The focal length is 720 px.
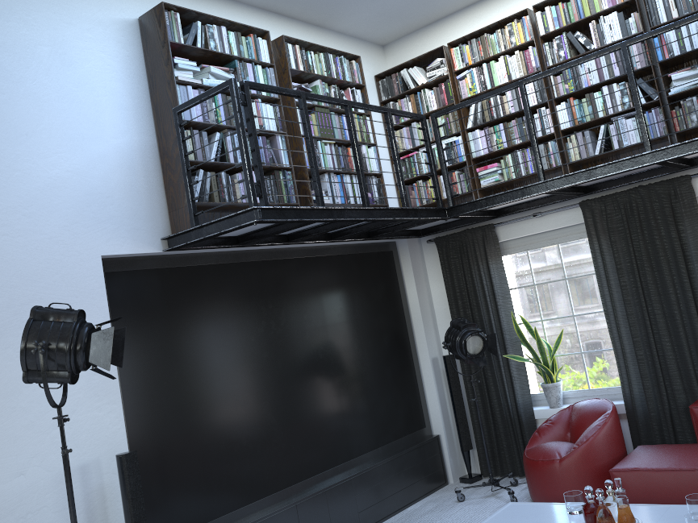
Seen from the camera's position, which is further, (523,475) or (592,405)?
(523,475)

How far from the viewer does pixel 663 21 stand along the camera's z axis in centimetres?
550

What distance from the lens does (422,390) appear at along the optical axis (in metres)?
7.10

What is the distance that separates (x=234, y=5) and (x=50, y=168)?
2340 mm

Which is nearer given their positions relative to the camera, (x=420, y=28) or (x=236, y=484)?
(x=236, y=484)

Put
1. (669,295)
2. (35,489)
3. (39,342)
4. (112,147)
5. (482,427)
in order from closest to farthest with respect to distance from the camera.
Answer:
(39,342) → (35,489) → (112,147) → (669,295) → (482,427)

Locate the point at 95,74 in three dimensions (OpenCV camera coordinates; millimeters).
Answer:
(-1693, -1253, 4787)

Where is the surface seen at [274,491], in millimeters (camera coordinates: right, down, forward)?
(-552, 1722, 5454)

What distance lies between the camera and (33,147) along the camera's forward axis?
4367 mm

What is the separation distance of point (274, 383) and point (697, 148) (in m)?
3.54

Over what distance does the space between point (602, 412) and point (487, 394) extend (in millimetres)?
1311

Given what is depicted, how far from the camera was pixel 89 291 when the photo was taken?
4477 mm

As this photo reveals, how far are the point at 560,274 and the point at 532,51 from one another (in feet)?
6.73

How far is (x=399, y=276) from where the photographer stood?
282 inches

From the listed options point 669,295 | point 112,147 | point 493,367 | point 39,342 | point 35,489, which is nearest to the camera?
point 39,342

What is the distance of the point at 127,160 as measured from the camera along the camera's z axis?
4.85m

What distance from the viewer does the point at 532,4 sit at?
645 cm

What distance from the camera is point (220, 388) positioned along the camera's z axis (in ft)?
17.2

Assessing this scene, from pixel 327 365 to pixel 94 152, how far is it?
261cm

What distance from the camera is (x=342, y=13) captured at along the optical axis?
258 inches

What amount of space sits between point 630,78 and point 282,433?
12.2ft

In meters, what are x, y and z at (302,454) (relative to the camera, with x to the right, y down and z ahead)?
(-0.37, 1.52, 5.73)

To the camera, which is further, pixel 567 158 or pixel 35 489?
pixel 567 158
